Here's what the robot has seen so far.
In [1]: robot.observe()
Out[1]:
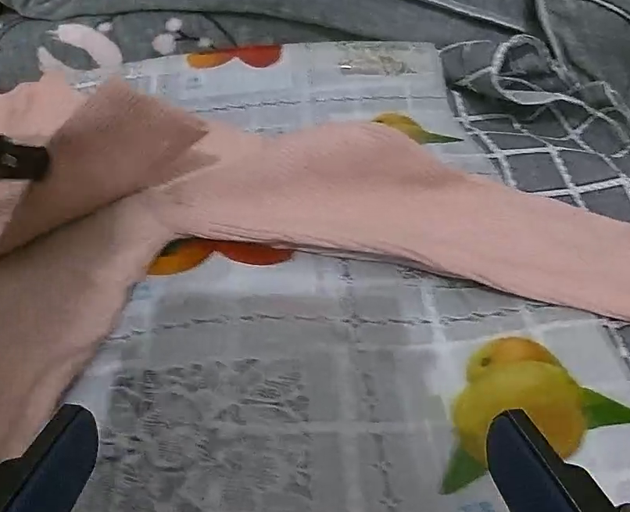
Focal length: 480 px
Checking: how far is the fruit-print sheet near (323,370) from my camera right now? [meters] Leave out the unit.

0.176

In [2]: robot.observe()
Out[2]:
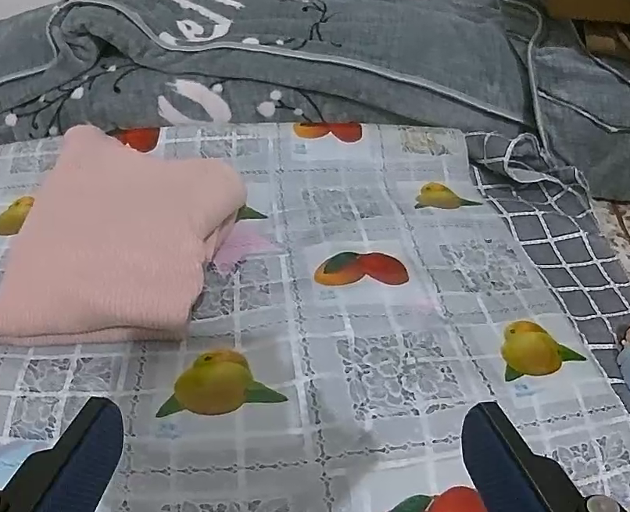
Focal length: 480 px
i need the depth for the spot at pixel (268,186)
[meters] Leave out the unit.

0.538

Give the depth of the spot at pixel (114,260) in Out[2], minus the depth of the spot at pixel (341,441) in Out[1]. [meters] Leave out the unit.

0.207

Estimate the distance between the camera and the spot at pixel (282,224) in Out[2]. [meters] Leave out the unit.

0.491

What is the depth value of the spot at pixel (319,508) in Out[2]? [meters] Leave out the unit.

0.254

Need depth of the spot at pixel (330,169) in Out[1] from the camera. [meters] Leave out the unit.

0.255

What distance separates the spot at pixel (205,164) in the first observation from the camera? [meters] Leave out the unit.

0.278

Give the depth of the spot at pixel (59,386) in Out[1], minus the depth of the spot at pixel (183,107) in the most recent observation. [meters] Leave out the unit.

-0.409

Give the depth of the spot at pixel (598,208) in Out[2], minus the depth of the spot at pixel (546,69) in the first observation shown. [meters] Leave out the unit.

0.224

